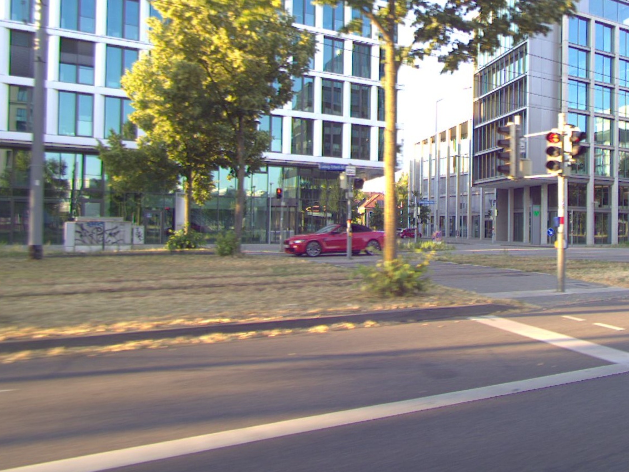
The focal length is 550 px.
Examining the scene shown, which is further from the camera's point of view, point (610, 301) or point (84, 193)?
point (84, 193)

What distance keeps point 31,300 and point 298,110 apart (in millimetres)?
37338

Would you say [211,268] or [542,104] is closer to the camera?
[211,268]

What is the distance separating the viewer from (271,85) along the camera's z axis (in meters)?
19.1

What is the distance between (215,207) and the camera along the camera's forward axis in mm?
44791

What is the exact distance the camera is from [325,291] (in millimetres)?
9304

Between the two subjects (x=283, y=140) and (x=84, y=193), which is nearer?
(x=84, y=193)

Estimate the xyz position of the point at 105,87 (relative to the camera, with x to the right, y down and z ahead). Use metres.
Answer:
(-14.06, -9.84, 39.64)

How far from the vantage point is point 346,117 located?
152ft

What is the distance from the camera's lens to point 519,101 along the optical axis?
56348mm

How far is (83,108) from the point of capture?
39.5 meters

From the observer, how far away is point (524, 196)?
63.6m

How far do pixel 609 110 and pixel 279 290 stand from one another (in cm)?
6171

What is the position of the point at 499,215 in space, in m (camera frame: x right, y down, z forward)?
(25.22, -2.65, 71.90)

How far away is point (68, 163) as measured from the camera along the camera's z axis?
41.2 m

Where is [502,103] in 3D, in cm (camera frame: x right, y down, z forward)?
(2240, -1519, 6228)

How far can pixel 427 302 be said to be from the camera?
26.2ft

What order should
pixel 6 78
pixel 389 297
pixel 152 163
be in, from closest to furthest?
pixel 389 297 < pixel 152 163 < pixel 6 78

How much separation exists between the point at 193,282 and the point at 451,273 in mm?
5715

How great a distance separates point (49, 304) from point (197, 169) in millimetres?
22172

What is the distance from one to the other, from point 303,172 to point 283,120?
5.00 meters

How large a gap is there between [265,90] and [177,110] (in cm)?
304

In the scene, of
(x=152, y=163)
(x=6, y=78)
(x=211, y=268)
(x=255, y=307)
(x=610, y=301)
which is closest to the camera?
(x=255, y=307)
